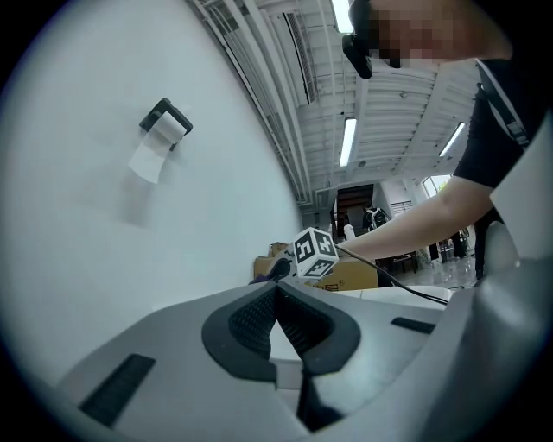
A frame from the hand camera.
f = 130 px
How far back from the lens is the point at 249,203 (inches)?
Its depth is about 40.9 in.

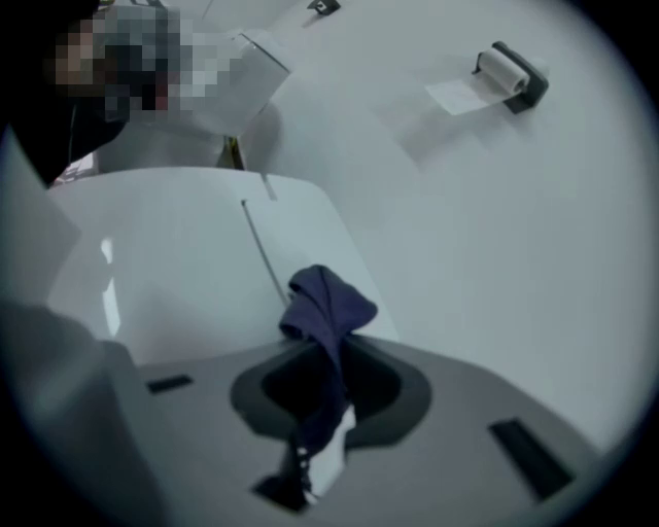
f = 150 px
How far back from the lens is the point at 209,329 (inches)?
Its depth is about 3.6 in.

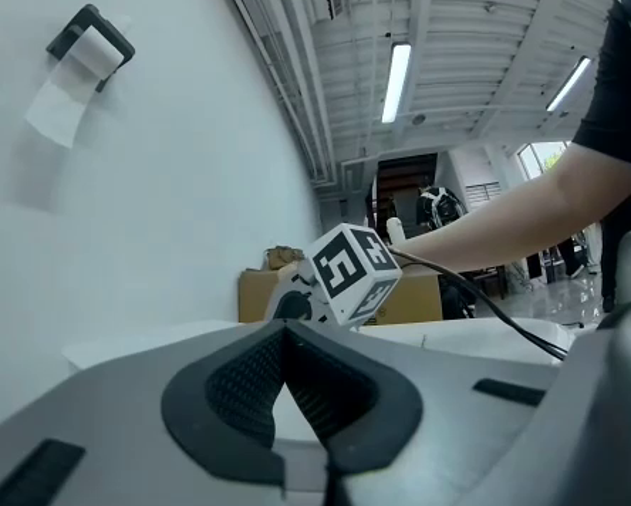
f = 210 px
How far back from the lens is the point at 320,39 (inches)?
Its depth is about 62.7 in.

